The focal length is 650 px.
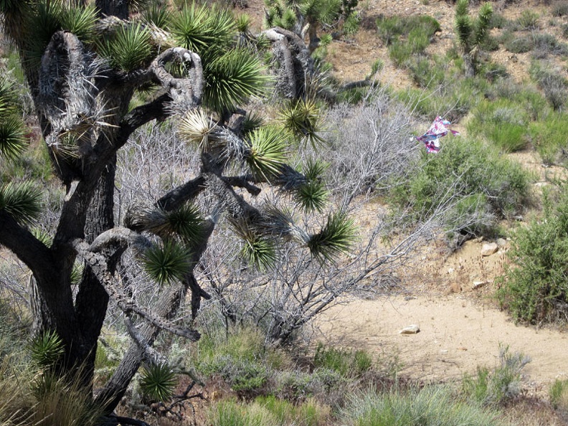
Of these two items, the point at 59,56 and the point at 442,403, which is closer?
the point at 59,56

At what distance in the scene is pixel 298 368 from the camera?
709 centimetres

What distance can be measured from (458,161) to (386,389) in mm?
6504

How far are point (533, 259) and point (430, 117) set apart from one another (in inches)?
287

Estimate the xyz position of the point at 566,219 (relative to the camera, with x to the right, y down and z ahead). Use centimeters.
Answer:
(403, 10, 923)

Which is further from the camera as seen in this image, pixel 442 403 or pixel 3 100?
pixel 442 403

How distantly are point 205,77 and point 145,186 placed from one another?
4.62m

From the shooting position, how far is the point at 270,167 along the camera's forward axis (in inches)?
136

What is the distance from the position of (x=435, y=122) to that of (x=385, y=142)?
37.7 inches

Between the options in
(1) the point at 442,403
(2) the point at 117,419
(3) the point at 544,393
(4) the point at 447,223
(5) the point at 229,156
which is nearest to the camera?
(5) the point at 229,156

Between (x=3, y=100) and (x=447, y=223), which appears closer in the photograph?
(x=3, y=100)

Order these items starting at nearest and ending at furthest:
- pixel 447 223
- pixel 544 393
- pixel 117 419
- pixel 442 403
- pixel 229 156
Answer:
pixel 229 156 → pixel 117 419 → pixel 442 403 → pixel 544 393 → pixel 447 223

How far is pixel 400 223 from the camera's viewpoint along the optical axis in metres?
11.1

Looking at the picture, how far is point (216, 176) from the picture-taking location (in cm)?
356

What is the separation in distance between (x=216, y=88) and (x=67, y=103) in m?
0.79

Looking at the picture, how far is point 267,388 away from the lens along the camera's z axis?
6254 mm

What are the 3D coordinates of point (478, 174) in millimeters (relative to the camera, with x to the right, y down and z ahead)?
(3518, -693, 11719)

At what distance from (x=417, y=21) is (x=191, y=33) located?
23.5 metres

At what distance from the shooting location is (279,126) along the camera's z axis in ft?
12.7

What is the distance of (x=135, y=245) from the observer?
3.44 m

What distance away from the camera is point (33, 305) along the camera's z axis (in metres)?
4.33

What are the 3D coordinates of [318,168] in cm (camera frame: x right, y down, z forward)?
(23, -30, 434)

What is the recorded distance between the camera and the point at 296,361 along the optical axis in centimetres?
749
